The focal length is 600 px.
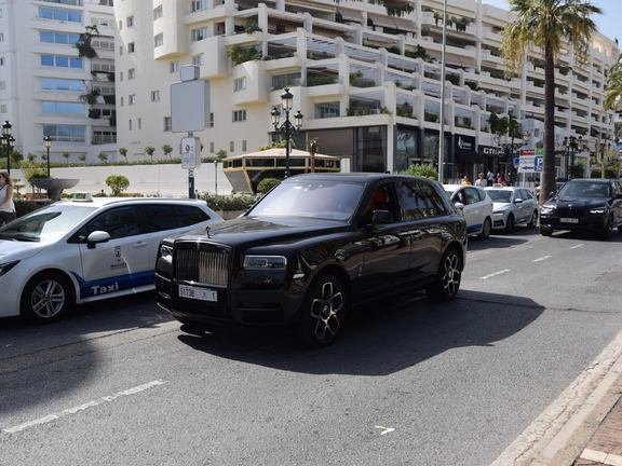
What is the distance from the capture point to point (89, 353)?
605 centimetres

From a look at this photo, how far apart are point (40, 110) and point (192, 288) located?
71.6m

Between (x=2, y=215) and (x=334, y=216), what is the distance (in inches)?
355

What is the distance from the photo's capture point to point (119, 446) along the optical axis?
12.7 ft

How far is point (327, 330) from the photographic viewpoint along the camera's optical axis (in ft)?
20.1

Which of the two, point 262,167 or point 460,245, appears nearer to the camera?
point 460,245

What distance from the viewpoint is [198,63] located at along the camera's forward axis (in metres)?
52.4

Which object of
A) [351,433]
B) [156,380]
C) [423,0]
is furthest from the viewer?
[423,0]

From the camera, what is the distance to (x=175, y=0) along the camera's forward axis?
52.2 meters

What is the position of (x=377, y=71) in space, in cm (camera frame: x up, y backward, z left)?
(1302, -4803, -535)

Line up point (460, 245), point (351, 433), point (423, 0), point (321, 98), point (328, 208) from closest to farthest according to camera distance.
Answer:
point (351, 433), point (328, 208), point (460, 245), point (321, 98), point (423, 0)

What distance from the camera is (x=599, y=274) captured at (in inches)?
444

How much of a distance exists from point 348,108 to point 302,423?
43.0 m

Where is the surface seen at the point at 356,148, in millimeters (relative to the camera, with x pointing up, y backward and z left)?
(6484, -45551, -3510)

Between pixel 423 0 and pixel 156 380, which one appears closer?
pixel 156 380

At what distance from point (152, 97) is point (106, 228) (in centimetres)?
5275

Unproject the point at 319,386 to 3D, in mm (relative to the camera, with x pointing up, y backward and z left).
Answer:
(-1292, -5000, -68)

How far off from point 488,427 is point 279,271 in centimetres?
236

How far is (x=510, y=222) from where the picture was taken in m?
19.9

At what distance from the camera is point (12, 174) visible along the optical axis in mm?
49521

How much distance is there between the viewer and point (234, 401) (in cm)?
465

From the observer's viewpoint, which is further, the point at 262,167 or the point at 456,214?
the point at 262,167

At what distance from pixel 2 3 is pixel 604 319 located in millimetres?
78514
